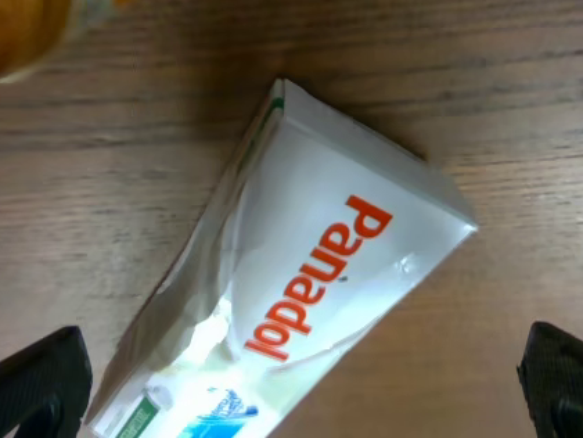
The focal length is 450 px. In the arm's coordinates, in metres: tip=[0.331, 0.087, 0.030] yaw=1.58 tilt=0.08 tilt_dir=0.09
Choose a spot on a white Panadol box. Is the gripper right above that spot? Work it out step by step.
White Panadol box: at (334, 221)
Going straight down, the gripper lands at: (306, 314)
Gap right in the image ≈ 0.006 m
Gap up in the image ≈ 0.025 m
Image right, in the arm's axes = (cos(yaw), sin(yaw)) = (cos(1.58), sin(1.58)) = (-0.009, 1.000)
Image up, in the arm's axes = (-sin(yaw), cos(yaw)) = (-1.000, -0.009)
Move = gap right × image right + gap up × image up = 0.006 × (-0.009, 1.000) + 0.025 × (-1.000, -0.009) = (-0.025, 0.006) m
Goal = tip + move = (0.331, 0.087) + (-0.025, 0.006) = (0.306, 0.093) m
Length of the move = √((-0.025)² + 0.006²) = 0.026 m
Lined up (within 0.02 m)? 0.026 ≥ 0.02, so no
